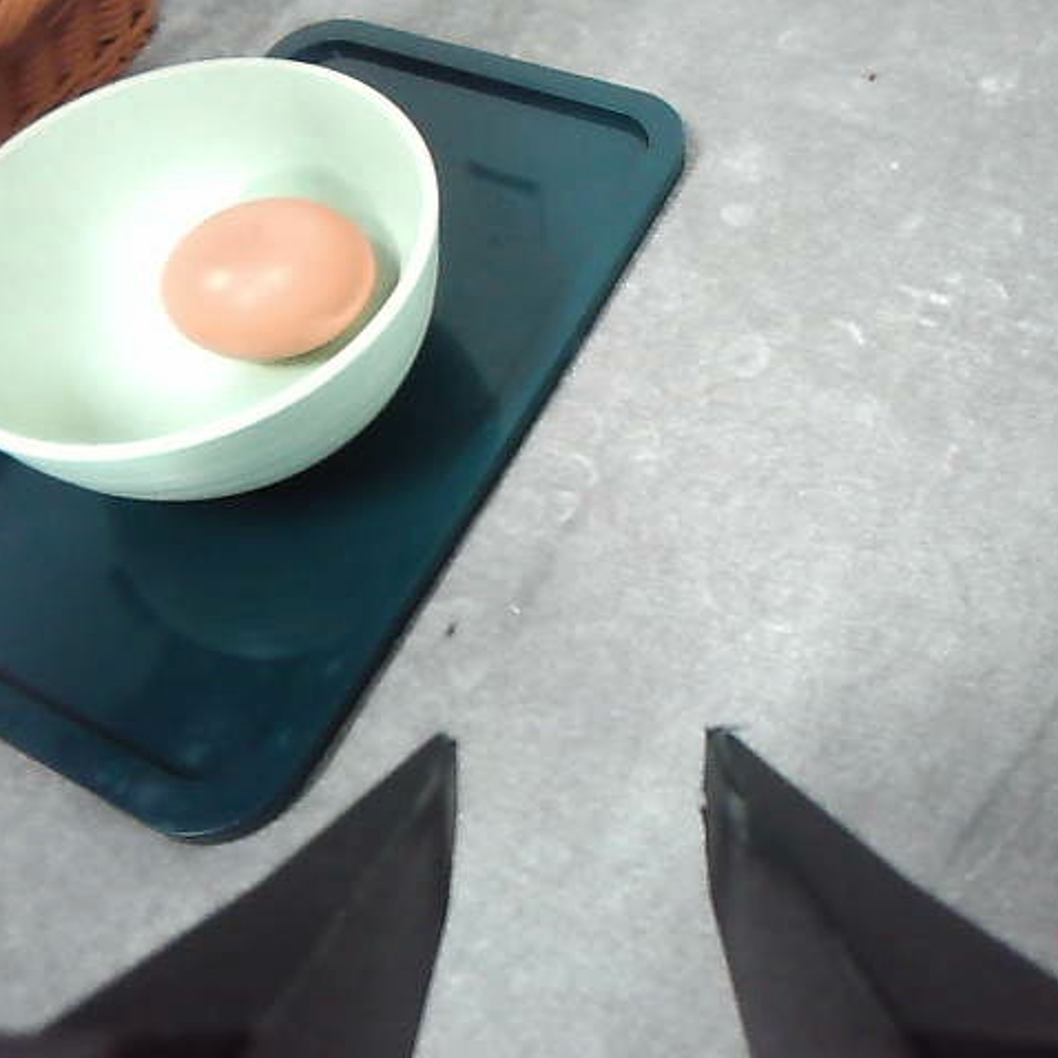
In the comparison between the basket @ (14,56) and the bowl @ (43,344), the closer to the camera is the bowl.
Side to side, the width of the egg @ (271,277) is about 0.055 m.
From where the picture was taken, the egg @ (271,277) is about 0.258 m away.
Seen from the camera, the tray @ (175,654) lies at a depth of 0.255 m.
